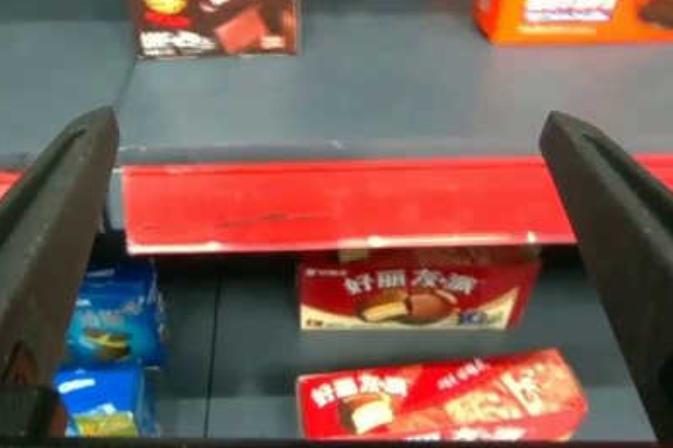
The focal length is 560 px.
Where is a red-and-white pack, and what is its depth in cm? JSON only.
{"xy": [510, 397], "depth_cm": 47.2}
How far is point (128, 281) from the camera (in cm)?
55.6
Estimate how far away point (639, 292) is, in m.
0.09
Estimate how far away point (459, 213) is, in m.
0.26
